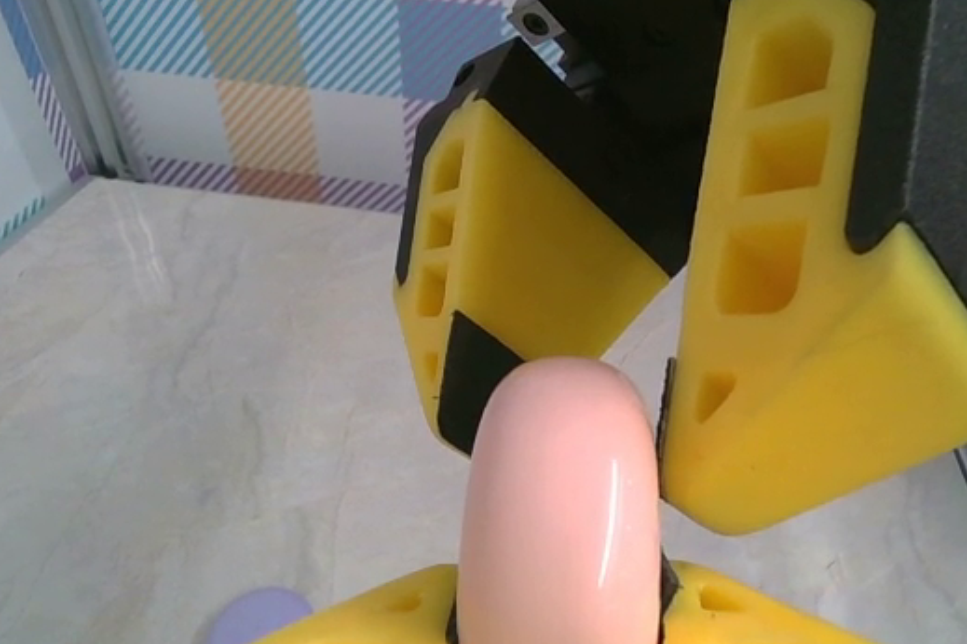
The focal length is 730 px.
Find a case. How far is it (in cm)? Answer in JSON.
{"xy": [559, 574], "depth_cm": 6.3}
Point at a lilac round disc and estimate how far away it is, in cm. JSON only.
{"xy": [250, 622], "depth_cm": 33.4}
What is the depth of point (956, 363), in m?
0.075
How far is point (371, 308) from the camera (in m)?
0.545
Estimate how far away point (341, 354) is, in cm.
50.5
